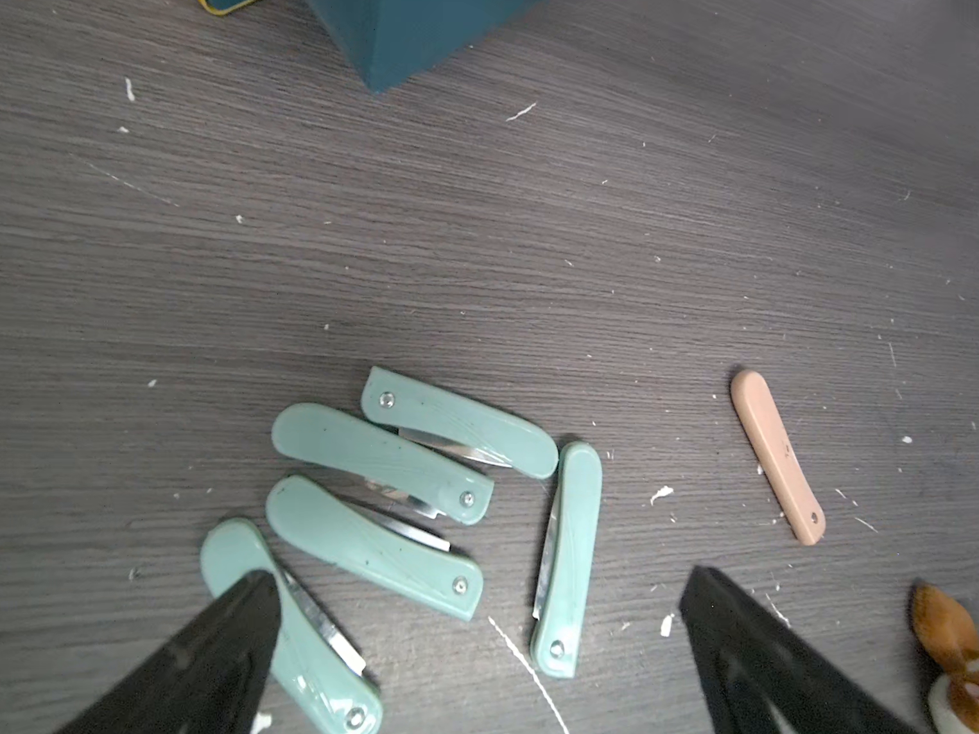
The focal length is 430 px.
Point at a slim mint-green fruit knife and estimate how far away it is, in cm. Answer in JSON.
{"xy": [336, 530], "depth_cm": 17.3}
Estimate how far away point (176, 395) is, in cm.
17.2
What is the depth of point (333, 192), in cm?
20.6
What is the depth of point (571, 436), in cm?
22.3
